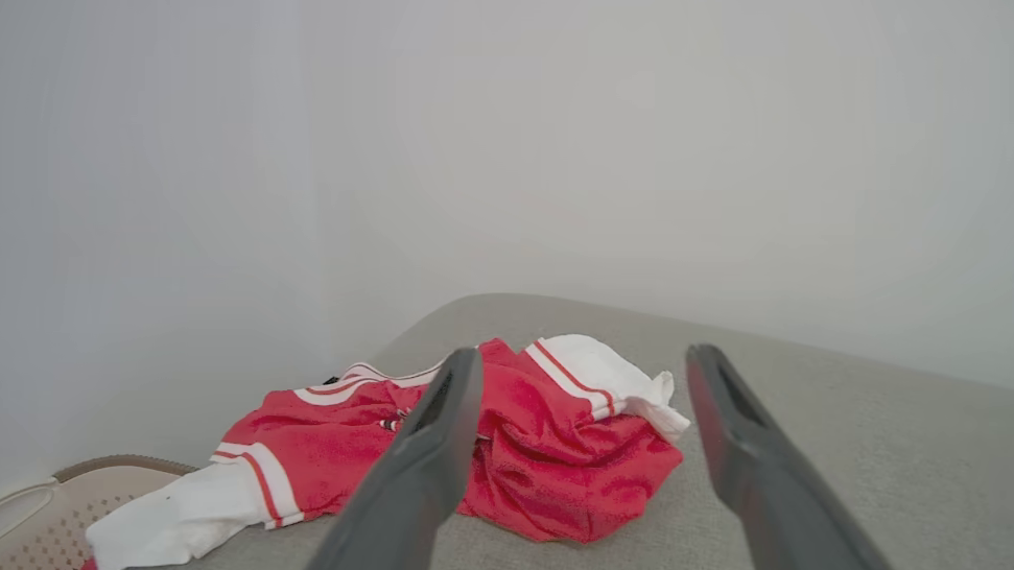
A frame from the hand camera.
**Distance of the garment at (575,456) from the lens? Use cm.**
25.7 centimeters

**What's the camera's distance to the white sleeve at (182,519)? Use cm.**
26.2 centimeters

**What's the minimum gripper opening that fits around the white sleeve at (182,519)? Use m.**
0.041 meters

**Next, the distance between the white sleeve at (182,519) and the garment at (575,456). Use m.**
0.212 meters

